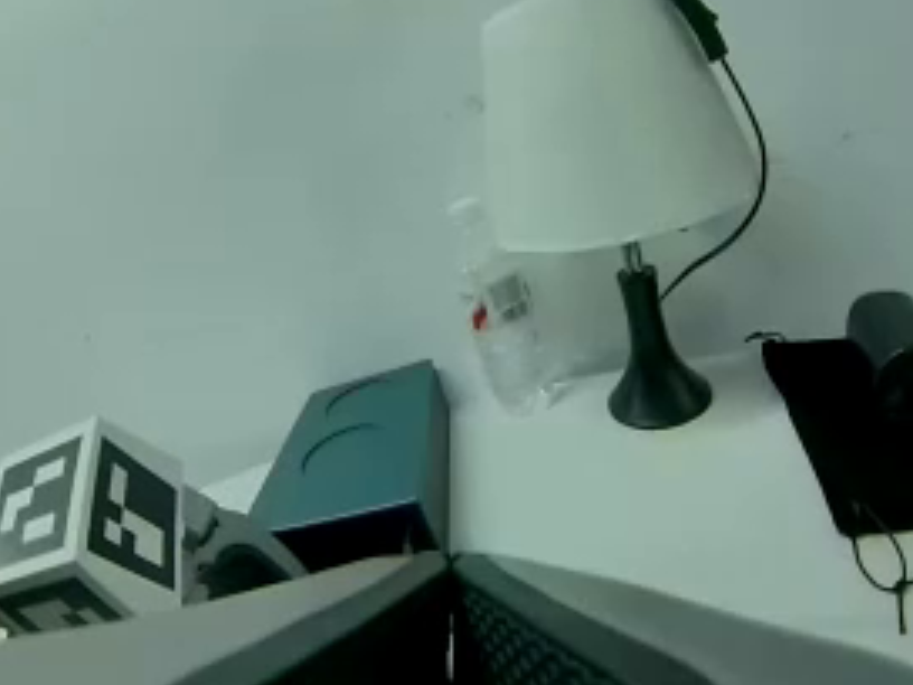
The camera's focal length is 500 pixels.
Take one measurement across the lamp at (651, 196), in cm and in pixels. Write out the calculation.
True span: about 19.3 cm
Edge pixels: (501, 243), (761, 162)
Apparent span = sqrt((761 - 501)^2 + (243 - 162)^2) = 272 px
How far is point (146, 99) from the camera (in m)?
0.488
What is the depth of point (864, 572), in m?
0.230
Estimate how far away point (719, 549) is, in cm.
29.3
